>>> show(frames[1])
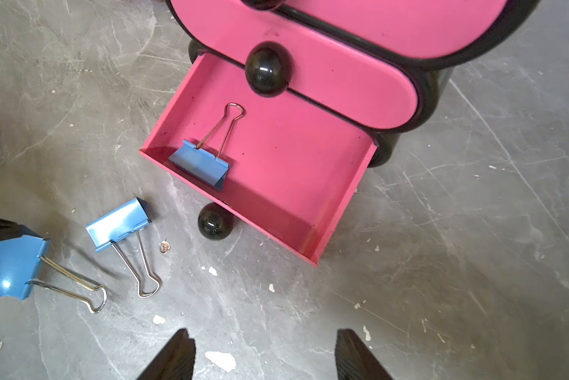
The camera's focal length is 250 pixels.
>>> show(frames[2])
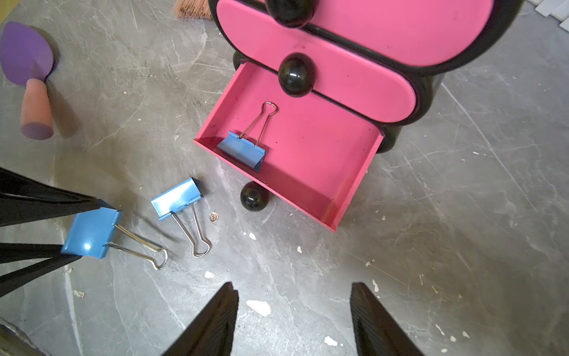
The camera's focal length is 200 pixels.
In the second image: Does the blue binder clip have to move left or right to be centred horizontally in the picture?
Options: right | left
right
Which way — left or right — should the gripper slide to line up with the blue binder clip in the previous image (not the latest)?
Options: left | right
left
